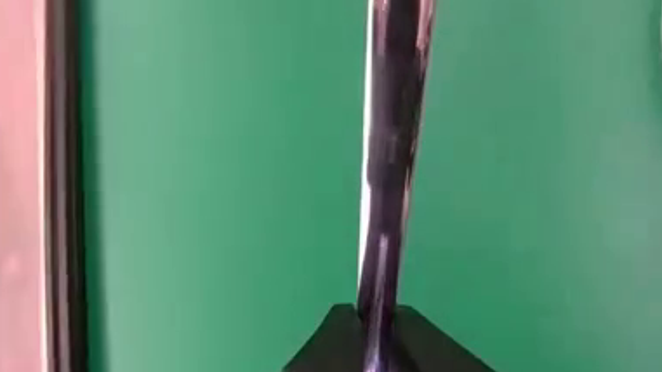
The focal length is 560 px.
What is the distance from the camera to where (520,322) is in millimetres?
318

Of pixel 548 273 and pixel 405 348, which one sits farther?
pixel 548 273

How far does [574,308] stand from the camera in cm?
31.0

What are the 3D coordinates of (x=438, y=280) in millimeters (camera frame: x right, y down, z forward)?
(65, 58, 338)

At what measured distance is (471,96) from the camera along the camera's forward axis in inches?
13.99

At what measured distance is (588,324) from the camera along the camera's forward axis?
30.6cm

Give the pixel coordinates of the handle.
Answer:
(388, 159)

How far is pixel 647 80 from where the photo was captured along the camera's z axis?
32.2cm

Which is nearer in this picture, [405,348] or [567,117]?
[405,348]

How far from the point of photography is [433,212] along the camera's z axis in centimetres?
34.8

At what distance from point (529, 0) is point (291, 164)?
0.176 m

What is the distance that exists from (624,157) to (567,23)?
8.8 cm

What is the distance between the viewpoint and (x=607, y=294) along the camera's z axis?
12.03 inches

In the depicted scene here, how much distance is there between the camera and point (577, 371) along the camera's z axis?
303mm

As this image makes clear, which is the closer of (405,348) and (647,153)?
(405,348)

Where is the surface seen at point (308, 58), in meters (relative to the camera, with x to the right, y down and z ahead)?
(-0.014, -0.079, 0.358)

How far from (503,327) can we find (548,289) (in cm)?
3.3

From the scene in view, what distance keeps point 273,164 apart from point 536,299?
17.5cm
